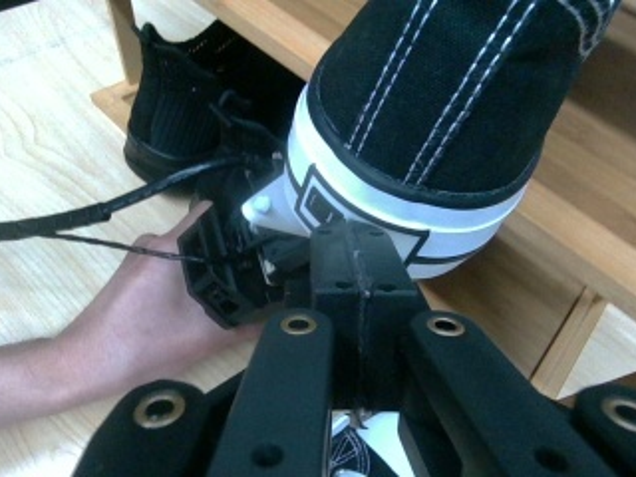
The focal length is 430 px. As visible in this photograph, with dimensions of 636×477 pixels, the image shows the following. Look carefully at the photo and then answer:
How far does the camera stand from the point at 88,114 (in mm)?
396

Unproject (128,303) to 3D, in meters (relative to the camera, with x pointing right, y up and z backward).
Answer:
(-0.105, -0.036, -0.234)

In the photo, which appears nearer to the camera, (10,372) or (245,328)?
(10,372)

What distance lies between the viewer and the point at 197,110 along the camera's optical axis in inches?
11.89

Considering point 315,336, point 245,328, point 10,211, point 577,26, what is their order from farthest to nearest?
point 10,211 > point 245,328 > point 577,26 > point 315,336

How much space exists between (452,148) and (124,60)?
365 mm

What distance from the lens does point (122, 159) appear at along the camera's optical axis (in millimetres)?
373

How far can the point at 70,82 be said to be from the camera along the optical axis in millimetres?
414

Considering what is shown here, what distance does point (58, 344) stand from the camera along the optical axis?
0.222m

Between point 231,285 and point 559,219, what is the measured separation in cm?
14.8

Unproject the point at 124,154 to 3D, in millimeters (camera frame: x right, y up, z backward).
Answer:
(-156, 68, -341)

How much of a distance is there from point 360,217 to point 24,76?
425mm

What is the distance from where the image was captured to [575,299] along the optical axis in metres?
0.366

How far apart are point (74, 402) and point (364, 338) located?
0.202 meters

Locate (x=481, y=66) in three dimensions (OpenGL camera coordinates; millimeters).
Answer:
(45, 47, -120)

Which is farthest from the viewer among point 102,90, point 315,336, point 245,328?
point 102,90

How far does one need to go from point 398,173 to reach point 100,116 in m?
0.356

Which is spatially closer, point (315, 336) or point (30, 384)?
point (315, 336)

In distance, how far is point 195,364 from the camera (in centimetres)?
29.0

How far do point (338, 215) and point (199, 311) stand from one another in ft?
0.423

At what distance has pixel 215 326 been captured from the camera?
0.813 feet

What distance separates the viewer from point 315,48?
0.190 m

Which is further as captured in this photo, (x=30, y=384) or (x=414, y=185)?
(x=30, y=384)
